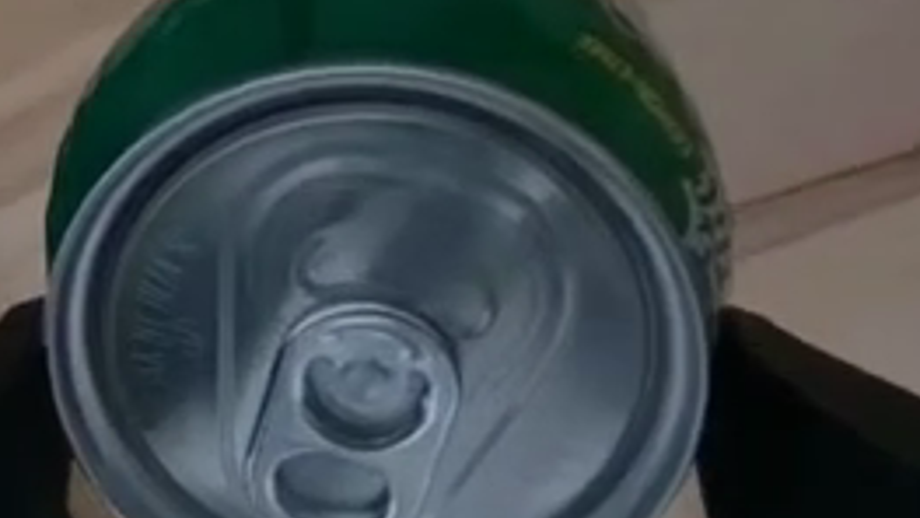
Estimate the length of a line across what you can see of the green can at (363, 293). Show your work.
True size ~ 6.0 cm
Endpoints: (114, 502), (651, 54)
Size in pixels = sqrt((651 - 114)**2 + (502 - 54)**2) = 699 px
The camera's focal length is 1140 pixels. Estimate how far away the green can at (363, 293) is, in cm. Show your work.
Depth = focal length * true size / size in pixels = 1140 * 6.0 / 699 = 9.8 cm
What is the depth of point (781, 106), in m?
0.205
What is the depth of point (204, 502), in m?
0.101
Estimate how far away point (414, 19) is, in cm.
8.8
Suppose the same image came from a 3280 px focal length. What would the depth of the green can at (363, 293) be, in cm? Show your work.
Depth = focal length * true size / size in pixels = 3280 * 6.0 / 699 = 28.2 cm
